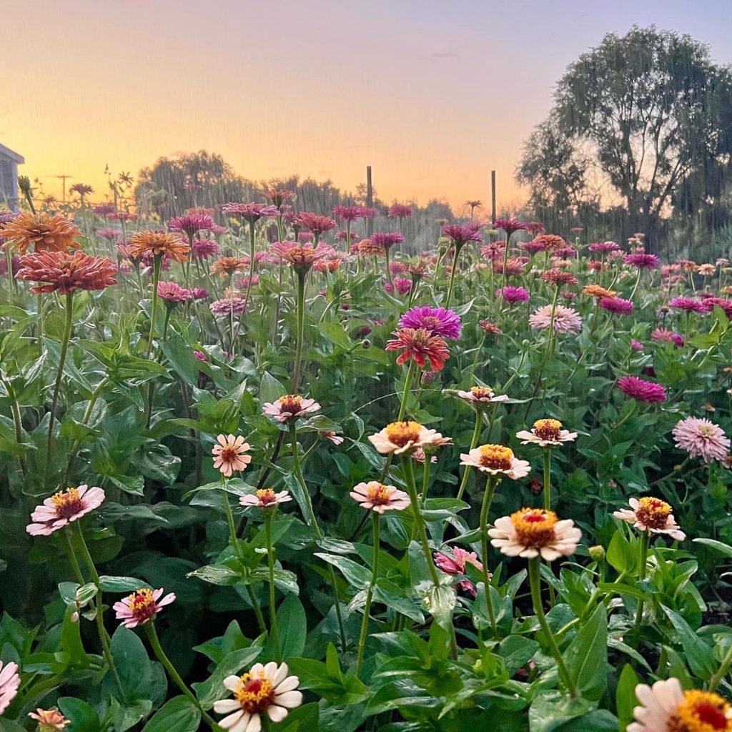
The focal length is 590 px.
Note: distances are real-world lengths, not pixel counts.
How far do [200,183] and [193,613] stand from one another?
2.47m

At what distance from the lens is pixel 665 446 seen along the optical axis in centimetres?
149

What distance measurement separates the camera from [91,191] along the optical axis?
226cm

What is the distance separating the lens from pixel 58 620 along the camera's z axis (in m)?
0.68

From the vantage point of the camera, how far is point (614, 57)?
16.8 ft

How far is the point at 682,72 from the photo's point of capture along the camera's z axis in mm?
5043

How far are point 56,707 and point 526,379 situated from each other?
3.29ft

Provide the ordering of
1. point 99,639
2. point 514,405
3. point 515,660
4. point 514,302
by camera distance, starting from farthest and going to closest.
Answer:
point 514,302
point 514,405
point 99,639
point 515,660

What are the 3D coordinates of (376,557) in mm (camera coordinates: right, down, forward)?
(9, 165, 507)

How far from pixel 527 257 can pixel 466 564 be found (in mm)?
2117

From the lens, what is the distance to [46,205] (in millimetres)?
2117

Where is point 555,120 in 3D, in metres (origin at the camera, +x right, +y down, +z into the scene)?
(1.65, -2.13, 5.11)

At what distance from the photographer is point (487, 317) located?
1.49 metres

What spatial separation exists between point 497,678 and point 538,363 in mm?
930

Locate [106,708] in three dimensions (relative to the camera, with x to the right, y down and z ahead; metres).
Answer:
(-0.24, 0.31, 0.54)

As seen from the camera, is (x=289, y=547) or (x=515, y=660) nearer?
(x=515, y=660)

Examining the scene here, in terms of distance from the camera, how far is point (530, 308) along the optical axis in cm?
191

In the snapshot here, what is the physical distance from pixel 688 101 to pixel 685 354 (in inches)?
176

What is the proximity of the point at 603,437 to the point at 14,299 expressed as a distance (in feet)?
4.33

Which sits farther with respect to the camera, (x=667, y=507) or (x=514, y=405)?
(x=514, y=405)

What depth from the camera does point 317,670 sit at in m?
0.51

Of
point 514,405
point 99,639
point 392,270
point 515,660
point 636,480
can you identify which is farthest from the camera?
point 392,270

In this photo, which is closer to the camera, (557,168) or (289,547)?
(289,547)
